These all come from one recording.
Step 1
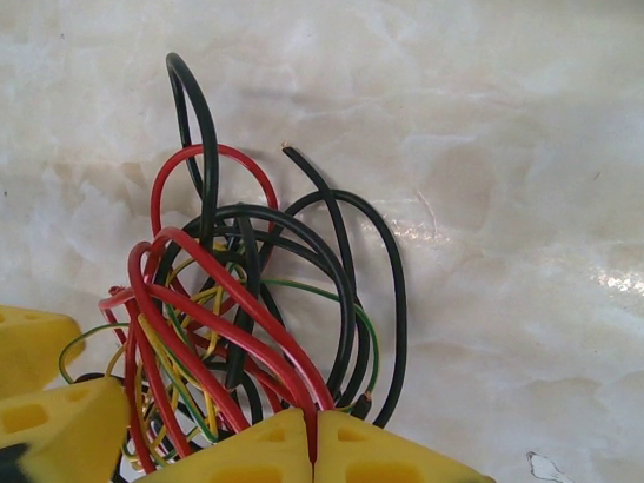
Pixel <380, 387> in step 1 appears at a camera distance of 152 mm.
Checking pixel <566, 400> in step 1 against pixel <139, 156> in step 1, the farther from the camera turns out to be pixel <139, 156> in step 1.
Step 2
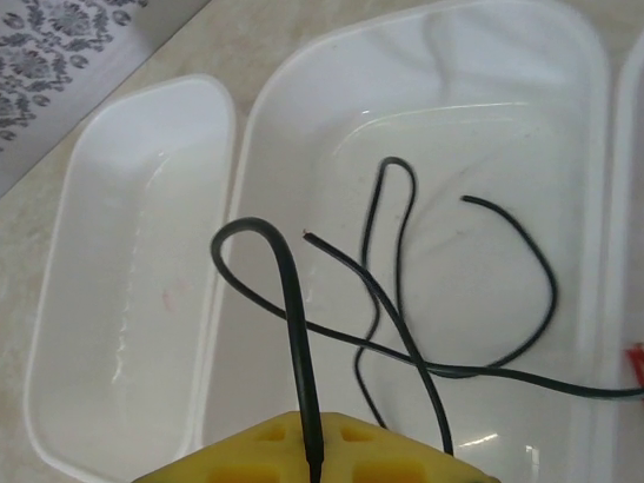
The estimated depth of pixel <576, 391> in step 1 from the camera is 134 mm.
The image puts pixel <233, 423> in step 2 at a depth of 231 mm.
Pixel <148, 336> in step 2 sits 339 mm from the camera.
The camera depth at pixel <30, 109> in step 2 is 437 mm.
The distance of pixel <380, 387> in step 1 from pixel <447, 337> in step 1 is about 28 mm.
